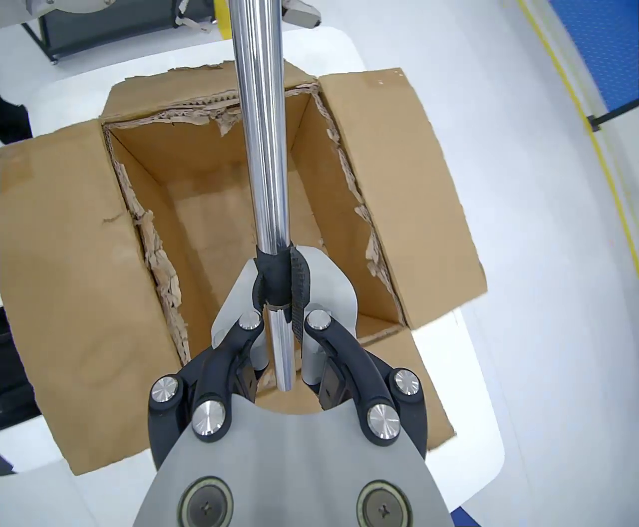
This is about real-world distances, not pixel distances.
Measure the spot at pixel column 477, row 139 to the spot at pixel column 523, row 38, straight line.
1.26 m.
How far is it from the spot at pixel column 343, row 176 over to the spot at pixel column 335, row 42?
0.39 m.
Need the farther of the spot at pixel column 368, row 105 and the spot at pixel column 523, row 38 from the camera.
The spot at pixel column 523, row 38.
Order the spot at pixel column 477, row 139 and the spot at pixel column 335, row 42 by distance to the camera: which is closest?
The spot at pixel column 335, row 42.
